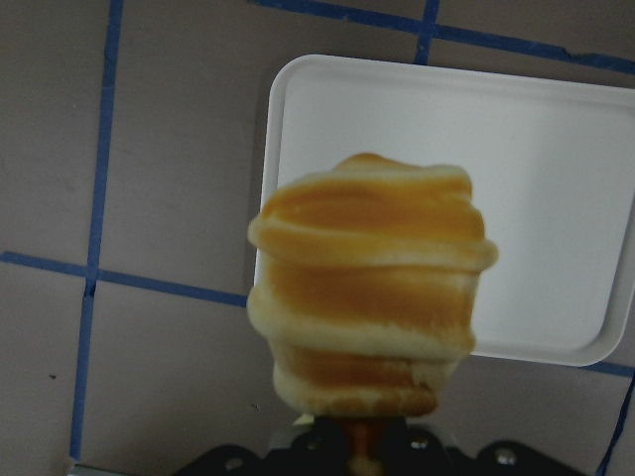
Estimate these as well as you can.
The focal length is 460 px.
* **farther of the spot at (481, 445) and the spot at (215, 450):** spot at (481, 445)
* **the spot at (59, 189) distance from the spot at (221, 249) (centimetres):** 14.3
* **the spot at (170, 154) / the spot at (215, 450) distance (centimetres):** 30.6
* **range the spot at (481, 445) to the spot at (119, 362) (centimetres):** 33.1
* **measured depth of the spot at (170, 154) (centimetres):** 37.3
* **range to the spot at (221, 249) (centimetres):** 38.6
